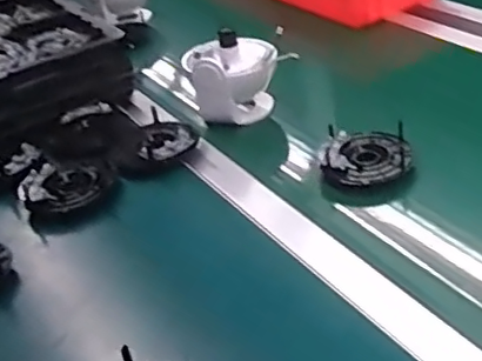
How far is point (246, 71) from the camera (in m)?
0.835
